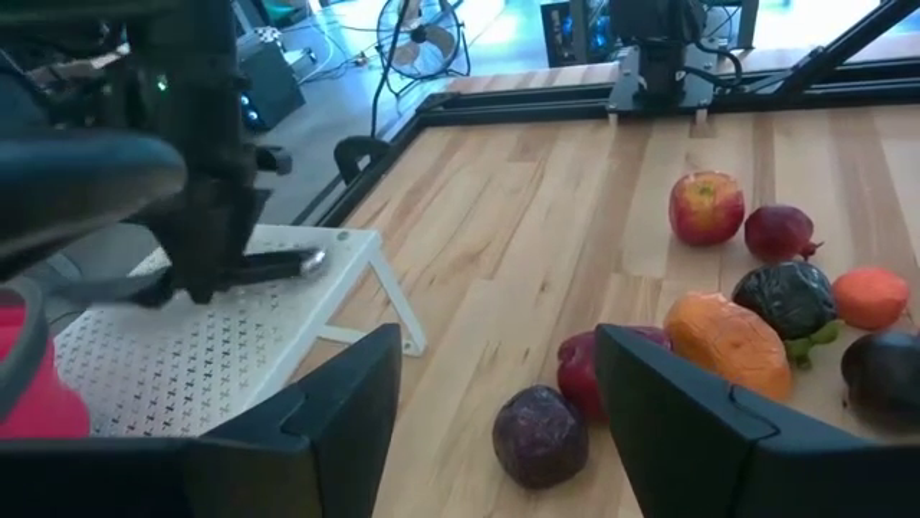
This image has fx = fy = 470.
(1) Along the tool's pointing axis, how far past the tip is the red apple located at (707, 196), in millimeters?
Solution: 305 millimeters
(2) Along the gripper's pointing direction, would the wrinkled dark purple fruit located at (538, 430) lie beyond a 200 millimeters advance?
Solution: no
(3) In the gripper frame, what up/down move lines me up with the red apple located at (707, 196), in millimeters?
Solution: 28 millimeters down
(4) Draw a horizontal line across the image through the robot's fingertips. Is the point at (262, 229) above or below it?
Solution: above
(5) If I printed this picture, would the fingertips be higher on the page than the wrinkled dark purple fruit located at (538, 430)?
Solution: yes
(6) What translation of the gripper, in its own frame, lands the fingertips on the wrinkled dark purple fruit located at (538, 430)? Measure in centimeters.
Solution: 3.6 centimeters to the right, then 14.3 centimeters down, then 14.2 centimeters forward
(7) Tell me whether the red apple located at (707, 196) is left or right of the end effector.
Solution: right
